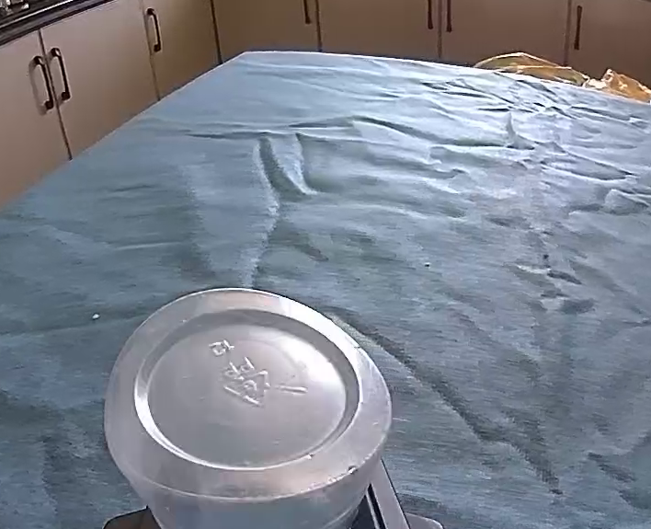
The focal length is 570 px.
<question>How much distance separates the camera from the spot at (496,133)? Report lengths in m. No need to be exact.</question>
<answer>Around 0.46 m.</answer>
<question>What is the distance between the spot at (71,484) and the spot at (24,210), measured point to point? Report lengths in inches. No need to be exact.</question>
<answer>Just about 10 in.</answer>
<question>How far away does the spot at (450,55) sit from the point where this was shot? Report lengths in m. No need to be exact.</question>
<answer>1.53 m, roughly.</answer>
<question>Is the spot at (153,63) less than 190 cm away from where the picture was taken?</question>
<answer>yes</answer>
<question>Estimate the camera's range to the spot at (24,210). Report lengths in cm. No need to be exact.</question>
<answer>Roughly 37 cm from the viewpoint.</answer>
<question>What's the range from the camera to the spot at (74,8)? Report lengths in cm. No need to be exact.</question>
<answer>The spot at (74,8) sits about 111 cm away.</answer>
